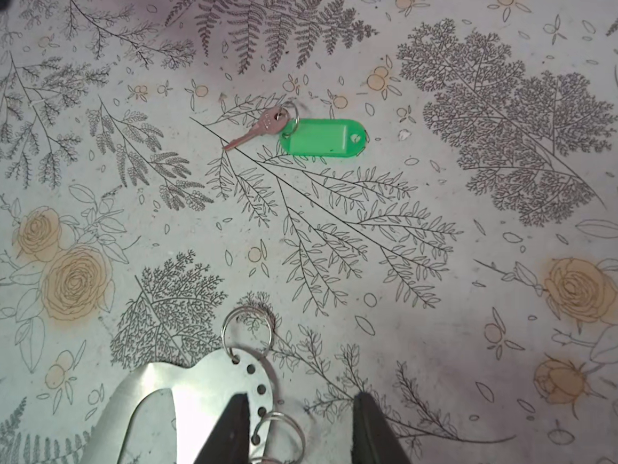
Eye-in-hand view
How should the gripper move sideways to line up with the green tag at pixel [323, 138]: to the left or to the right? right
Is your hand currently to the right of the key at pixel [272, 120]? yep
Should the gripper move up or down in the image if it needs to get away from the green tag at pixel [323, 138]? down
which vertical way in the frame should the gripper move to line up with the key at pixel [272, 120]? up
